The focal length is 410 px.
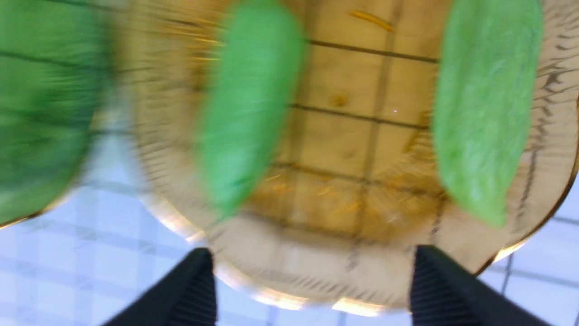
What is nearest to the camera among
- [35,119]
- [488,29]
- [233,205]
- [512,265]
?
[488,29]

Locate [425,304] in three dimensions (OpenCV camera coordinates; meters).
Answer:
(0.033, 0.035, 0.106)

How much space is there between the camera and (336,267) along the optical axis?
27.6cm

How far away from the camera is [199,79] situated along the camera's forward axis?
0.845 feet

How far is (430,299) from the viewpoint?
0.103 metres

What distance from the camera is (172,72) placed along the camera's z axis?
0.256 metres

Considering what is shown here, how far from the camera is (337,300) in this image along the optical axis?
0.922ft

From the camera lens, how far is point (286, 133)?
263mm

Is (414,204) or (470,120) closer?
(470,120)

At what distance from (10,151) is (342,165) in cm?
23.3

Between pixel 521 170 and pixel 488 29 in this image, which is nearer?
pixel 488 29

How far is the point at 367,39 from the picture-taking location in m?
0.246

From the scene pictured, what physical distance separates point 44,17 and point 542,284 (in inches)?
14.24

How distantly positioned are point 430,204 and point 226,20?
16.4cm

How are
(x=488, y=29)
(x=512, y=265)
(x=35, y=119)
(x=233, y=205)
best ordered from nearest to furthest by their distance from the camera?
1. (x=488, y=29)
2. (x=233, y=205)
3. (x=512, y=265)
4. (x=35, y=119)

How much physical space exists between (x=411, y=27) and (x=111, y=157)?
0.214 metres

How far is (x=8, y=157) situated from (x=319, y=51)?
0.752ft

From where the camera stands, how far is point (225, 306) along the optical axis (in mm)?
294

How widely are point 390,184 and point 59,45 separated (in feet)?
0.762

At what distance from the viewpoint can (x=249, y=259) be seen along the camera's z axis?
285mm

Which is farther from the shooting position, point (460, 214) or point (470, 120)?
point (460, 214)

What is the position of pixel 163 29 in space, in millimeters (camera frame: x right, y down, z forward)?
(-80, -84, 245)

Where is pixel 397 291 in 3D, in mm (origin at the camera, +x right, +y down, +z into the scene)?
(66, 80, 273)
